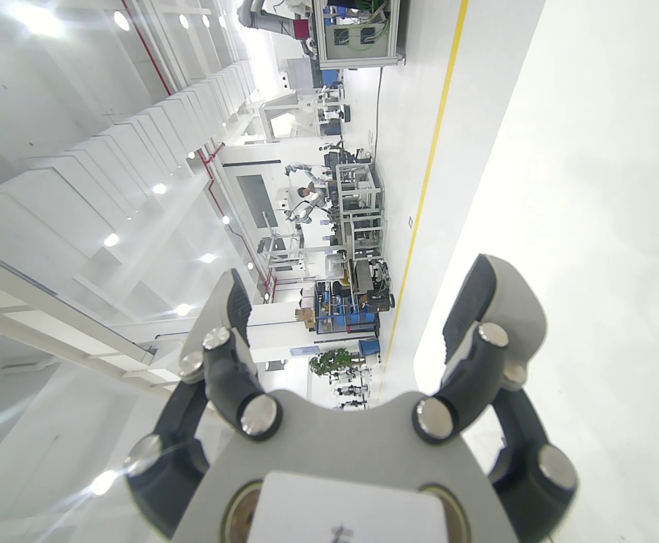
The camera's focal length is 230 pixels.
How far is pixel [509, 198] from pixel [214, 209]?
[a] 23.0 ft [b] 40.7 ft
a
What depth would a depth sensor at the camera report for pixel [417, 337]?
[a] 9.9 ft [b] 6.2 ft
a
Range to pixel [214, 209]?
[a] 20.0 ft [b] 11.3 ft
a
